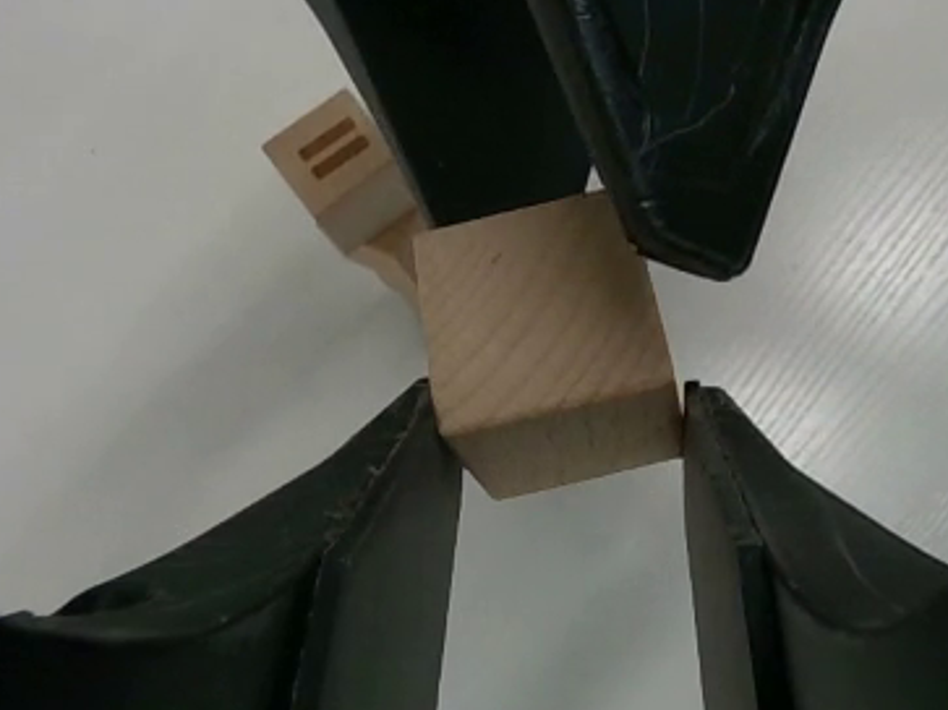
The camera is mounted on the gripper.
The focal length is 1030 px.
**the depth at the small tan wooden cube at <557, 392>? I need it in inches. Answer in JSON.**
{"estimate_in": 4.8}

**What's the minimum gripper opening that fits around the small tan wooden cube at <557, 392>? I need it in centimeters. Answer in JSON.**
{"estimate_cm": 2.9}

